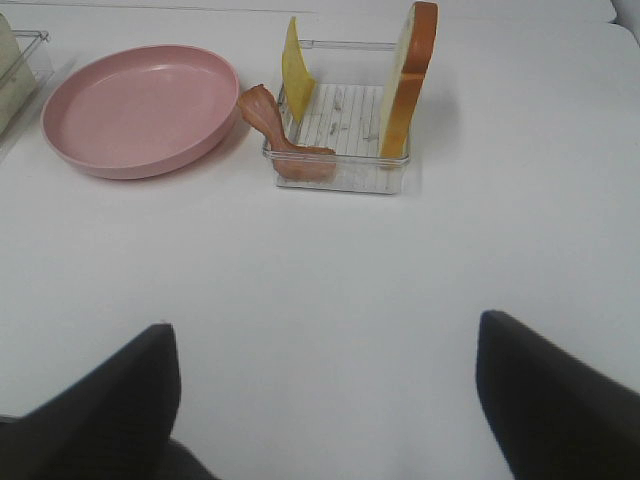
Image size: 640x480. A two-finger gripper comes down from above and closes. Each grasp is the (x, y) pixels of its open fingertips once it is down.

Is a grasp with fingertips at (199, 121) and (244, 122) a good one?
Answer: Yes

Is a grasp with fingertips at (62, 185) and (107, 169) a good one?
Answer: No

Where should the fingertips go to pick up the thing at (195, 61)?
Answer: [[187, 118], [254, 127]]

